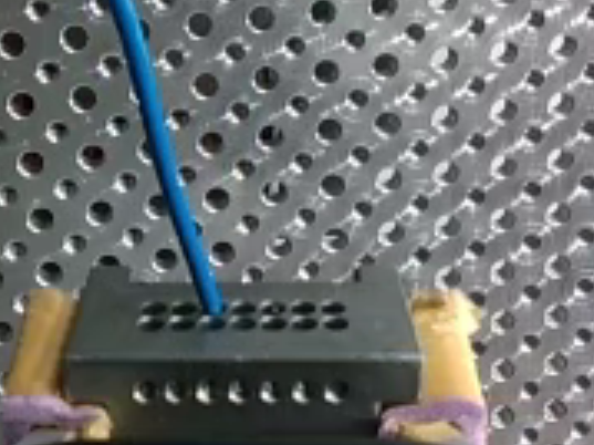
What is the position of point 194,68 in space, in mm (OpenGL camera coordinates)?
(-33, 50, -322)

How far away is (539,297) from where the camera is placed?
37.3 cm

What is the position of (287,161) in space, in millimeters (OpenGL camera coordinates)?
(-3, 21, -338)

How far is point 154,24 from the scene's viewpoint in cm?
31.5

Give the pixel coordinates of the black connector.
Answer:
(240, 340)

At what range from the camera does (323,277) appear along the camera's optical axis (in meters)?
0.356

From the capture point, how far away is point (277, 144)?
337mm

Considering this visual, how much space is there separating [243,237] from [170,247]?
2.6 cm

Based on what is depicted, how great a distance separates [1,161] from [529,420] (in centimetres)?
22.0

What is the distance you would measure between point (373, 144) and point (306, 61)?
3.8cm

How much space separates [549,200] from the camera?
35.9cm

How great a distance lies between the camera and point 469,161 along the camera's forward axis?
13.73 inches

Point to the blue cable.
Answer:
[117, 8]

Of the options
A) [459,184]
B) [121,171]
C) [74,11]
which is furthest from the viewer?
[459,184]

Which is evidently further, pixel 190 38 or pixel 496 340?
pixel 496 340

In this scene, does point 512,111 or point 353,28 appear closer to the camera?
point 353,28

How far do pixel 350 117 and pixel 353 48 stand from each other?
0.023 meters

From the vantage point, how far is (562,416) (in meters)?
0.394

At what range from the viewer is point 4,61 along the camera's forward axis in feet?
1.022
